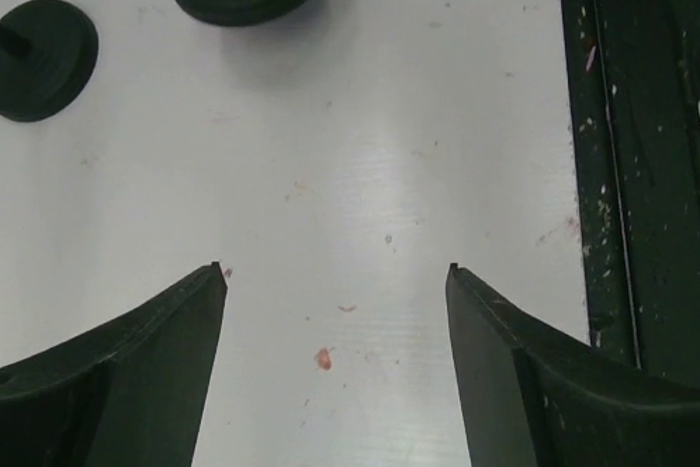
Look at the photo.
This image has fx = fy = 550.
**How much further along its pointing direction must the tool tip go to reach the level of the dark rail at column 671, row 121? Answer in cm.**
17.7 centimeters in the pointing direction.

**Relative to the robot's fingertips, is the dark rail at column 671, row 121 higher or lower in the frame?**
The dark rail at column 671, row 121 is higher in the frame.

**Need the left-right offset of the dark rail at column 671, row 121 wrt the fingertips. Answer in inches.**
7.8 inches to the right, approximately.

